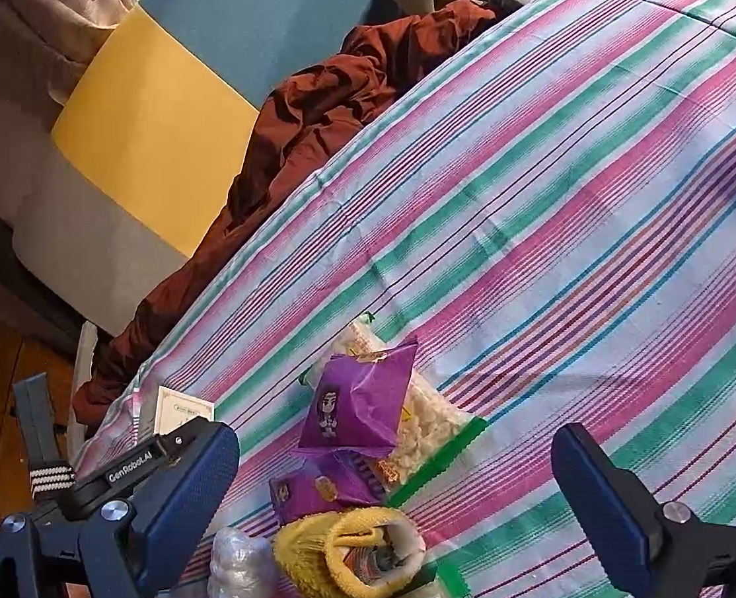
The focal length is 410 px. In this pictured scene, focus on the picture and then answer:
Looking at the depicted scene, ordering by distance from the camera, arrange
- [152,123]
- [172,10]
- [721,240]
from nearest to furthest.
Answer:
[721,240] → [172,10] → [152,123]

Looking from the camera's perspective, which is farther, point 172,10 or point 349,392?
point 172,10

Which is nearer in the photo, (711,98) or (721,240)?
(721,240)

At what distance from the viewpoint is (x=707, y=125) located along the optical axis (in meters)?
0.153

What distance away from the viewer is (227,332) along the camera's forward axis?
352mm

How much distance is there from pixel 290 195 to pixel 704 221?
1.201ft

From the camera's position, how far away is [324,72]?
0.479 m

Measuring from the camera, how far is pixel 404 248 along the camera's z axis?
0.856 ft

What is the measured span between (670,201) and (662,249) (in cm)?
3.0

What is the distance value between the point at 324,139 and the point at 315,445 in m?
0.397

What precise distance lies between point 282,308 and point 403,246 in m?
0.113

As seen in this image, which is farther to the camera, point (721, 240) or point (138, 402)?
point (138, 402)

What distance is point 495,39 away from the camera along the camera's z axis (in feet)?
0.994

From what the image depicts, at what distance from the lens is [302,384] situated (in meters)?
0.267

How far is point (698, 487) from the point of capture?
104mm

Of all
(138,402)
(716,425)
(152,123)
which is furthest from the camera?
(152,123)

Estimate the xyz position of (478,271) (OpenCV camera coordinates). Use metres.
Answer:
(0.061, -0.015, 0.218)

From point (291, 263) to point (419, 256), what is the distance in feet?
0.417

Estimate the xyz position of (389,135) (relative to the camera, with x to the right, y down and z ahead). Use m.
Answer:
(0.017, -0.139, 0.327)

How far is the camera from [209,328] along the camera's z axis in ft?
1.238

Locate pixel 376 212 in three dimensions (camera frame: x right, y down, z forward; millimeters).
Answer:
(6, -63, 293)

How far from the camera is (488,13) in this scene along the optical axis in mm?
395

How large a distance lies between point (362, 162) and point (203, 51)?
615 mm
